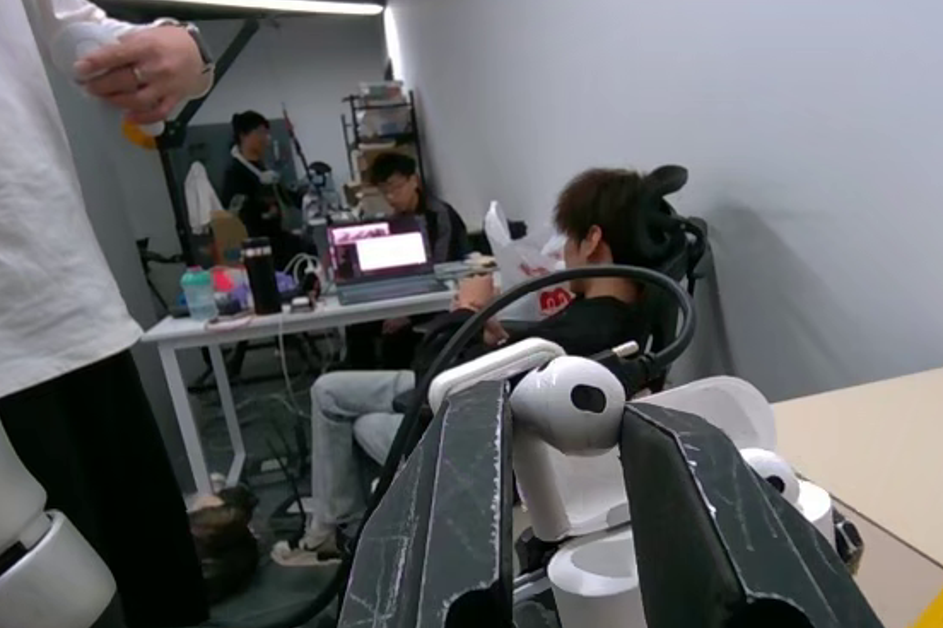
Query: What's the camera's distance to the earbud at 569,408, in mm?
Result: 99
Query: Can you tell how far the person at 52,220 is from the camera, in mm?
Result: 779
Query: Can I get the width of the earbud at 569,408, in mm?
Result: 16
